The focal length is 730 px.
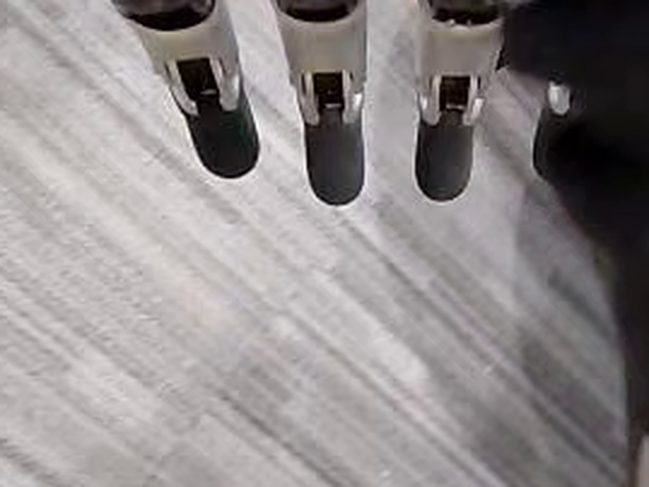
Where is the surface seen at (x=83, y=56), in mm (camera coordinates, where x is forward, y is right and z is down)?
(714, -208, -159)

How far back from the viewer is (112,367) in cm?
66.2

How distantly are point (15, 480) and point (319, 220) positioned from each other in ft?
1.181

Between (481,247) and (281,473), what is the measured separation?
331 mm

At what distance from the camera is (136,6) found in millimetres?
137

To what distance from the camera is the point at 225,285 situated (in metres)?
0.712

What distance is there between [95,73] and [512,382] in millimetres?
517

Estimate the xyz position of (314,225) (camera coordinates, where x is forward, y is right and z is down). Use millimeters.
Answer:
(752, -8, -16)

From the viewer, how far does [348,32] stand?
6.11 inches

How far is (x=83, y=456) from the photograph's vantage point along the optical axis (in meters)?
0.634

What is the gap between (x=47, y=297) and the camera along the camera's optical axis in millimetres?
662

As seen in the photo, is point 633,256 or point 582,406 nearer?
point 633,256

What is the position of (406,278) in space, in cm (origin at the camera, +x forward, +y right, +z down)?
(77.5, 8.8, 3.7)

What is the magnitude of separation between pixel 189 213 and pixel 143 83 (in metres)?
0.123

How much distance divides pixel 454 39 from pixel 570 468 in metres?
0.765

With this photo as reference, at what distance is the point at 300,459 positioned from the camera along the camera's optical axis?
699mm

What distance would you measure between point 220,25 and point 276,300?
0.577 m

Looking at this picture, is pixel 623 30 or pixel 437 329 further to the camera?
pixel 437 329

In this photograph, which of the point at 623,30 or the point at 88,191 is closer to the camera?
the point at 623,30

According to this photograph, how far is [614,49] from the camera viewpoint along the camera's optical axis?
61 millimetres

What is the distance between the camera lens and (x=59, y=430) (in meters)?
0.634
